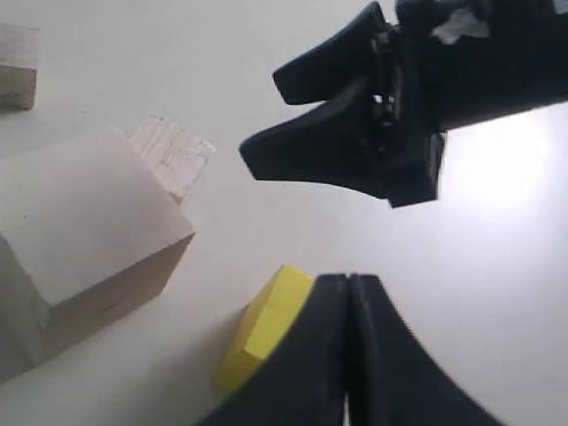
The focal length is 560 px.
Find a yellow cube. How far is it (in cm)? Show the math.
Pixel: (272, 312)
Opposite edges: (222, 388), (299, 269)
Span in the image = √((299 - 222)² + (388 - 269)²) = 142 px
Physical span ≈ 8.3 cm
Distance from the camera = focal length · physical span / span in the image = 560 · 8.3 / 142 = 32.7 cm
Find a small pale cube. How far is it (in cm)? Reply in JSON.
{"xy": [87, 236], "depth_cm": 27.4}
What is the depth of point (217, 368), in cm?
34.6
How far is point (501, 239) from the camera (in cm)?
53.8
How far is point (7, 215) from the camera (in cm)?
26.2
